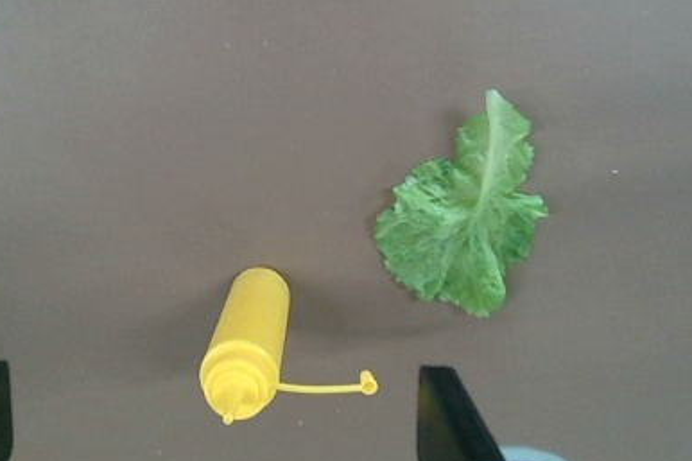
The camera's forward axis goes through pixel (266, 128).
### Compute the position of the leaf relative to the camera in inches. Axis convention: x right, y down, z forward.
(5.6, 2.8, 20.2)

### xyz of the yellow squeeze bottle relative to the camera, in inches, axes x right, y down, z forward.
(-0.6, 5.6, 15.8)

